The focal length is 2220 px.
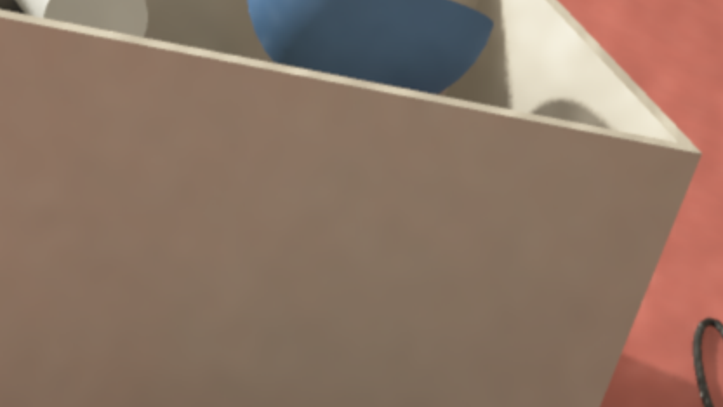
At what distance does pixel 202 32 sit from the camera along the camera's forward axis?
1326mm

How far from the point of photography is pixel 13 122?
100.1cm

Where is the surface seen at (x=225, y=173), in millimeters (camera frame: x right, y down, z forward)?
(-64, -14, 1041)

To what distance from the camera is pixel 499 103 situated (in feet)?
4.310

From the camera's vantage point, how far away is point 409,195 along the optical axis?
3.523ft

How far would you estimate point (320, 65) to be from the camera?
3.865ft

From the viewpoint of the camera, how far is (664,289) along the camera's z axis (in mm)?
1546

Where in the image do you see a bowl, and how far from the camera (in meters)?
[364,26], 1.157 meters

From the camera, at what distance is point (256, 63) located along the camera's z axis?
102.5 centimetres

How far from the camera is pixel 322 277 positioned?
1.081 m
